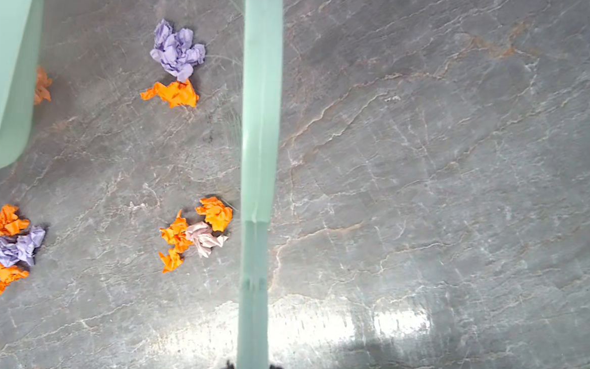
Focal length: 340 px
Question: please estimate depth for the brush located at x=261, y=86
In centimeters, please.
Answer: 8.7 cm.

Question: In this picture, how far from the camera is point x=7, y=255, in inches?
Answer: 13.2 in.

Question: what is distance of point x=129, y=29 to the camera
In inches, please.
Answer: 13.3 in.

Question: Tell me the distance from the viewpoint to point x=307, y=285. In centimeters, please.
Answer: 31.3 cm.

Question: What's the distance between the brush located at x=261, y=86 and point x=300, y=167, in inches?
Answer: 9.0 in.

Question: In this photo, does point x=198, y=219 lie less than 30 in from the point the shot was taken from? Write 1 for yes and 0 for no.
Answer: 1

